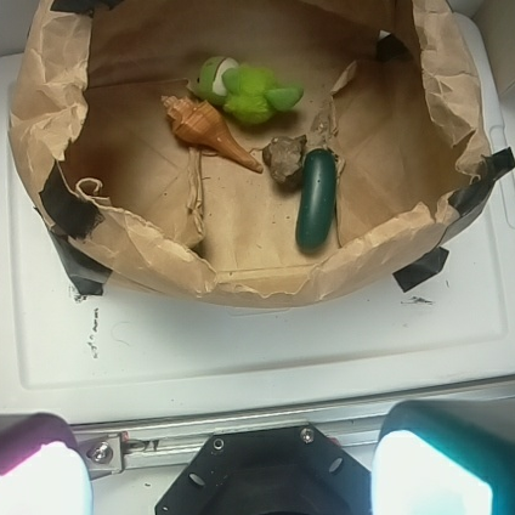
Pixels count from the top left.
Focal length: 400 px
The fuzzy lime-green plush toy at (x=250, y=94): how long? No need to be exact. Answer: 0.06 m.
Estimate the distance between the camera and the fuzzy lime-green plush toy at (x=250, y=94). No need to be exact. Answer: 0.27 m.
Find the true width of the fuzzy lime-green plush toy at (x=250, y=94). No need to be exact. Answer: 0.04 m.
